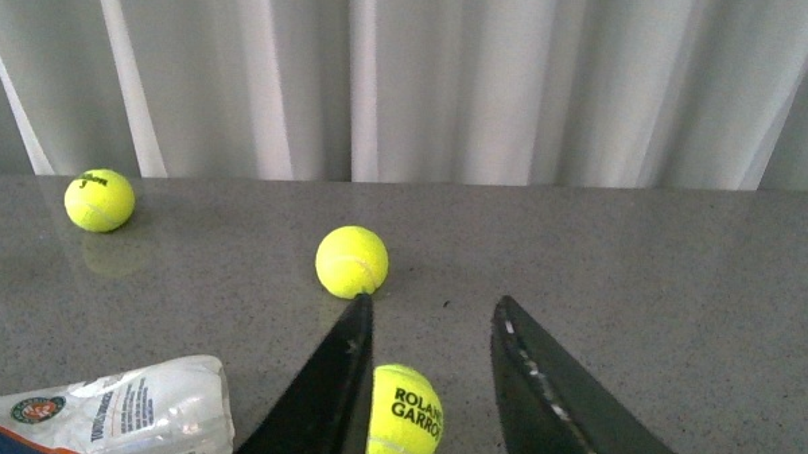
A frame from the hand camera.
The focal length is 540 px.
The gripper's remaining advance to be level with the ball at (406, 427) is 136 mm.
